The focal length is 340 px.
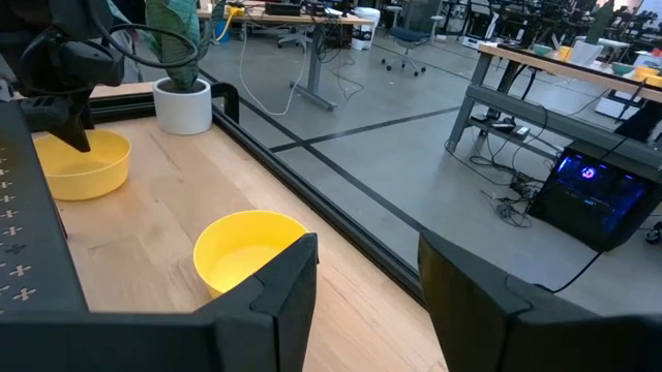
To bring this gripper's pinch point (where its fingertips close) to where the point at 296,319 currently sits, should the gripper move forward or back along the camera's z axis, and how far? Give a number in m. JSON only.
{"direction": "back", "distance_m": 0.036}

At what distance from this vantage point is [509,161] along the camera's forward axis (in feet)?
9.396

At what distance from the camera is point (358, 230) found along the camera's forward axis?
0.427 meters

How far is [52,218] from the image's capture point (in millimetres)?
182

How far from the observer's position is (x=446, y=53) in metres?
5.735

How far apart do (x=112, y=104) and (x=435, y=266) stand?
72.2 centimetres

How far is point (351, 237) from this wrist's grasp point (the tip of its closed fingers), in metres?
0.321

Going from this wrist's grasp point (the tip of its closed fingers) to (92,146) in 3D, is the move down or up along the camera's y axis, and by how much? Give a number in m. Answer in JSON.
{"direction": "up", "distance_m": 0.081}

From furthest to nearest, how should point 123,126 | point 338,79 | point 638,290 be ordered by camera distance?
1. point 338,79
2. point 638,290
3. point 123,126

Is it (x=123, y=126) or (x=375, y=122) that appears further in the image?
(x=375, y=122)

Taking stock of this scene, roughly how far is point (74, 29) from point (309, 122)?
2.685 meters

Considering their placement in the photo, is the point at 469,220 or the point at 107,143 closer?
the point at 107,143

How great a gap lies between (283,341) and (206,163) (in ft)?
1.663

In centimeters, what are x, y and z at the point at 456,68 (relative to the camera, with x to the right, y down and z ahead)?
(203.2, -198.5, 545.0)

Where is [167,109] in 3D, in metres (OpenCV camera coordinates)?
(-0.285, -0.138, 0.568)

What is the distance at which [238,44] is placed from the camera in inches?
190.32

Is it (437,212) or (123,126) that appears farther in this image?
(437,212)

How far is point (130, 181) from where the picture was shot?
1.520 ft

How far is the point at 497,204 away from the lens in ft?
7.486

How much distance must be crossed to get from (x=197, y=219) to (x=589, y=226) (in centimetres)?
236.0

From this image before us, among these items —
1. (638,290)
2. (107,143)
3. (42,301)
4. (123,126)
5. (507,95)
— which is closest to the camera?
(42,301)

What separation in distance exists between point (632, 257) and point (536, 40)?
65.73 inches

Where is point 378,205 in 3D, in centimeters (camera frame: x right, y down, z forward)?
(27.8, 9.7, 206.3)

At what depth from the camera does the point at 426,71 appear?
5.175 meters

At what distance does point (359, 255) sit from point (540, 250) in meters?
1.932

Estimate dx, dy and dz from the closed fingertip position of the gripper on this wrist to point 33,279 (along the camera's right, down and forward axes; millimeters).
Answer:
(-146, 22, 40)

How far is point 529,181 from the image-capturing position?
2558 mm
